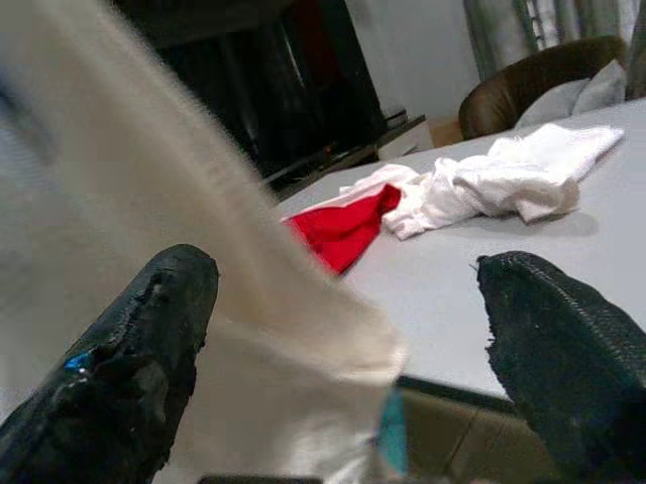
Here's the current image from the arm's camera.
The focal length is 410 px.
Of the point at [93, 363] and the point at [603, 236], the camera is closer to the point at [93, 363].
The distance between the camera and the point at [606, 184] comes out to 43.4 centimeters.
In camera coordinates, the point at [500, 370] has a depth of 9.0 centimeters.
